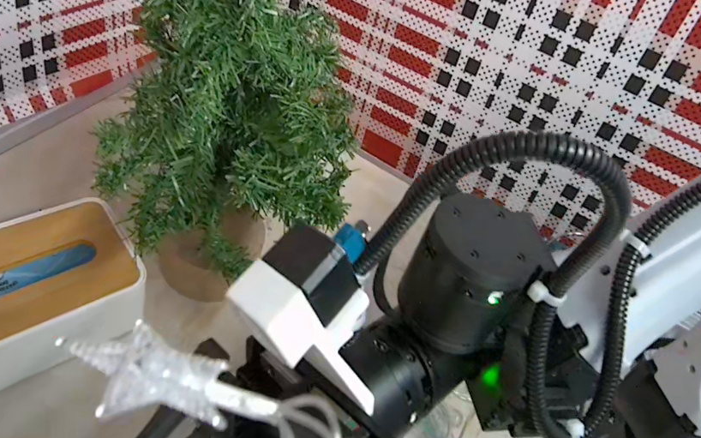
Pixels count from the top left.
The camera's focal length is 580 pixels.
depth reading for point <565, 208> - 84 cm
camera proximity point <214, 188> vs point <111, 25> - Point <214, 188>
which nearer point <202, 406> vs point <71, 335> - Point <202, 406>
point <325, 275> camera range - 23 cm
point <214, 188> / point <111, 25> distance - 44 cm
